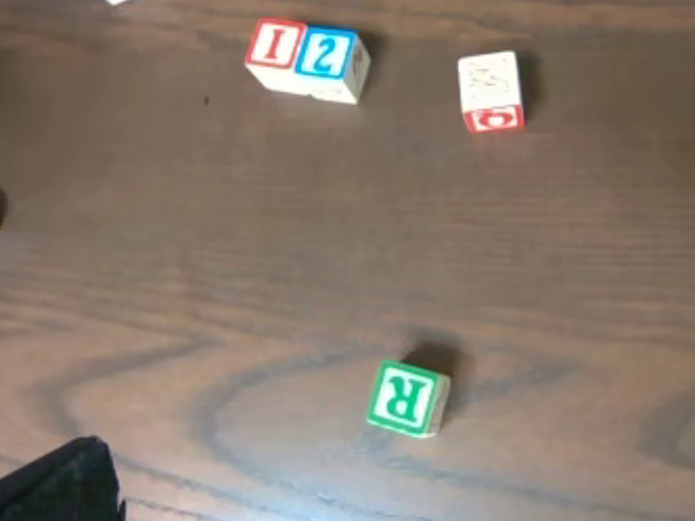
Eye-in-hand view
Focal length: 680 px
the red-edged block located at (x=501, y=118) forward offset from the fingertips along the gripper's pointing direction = 274mm
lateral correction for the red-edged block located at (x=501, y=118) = right by 31mm
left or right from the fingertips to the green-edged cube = left
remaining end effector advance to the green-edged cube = 182mm
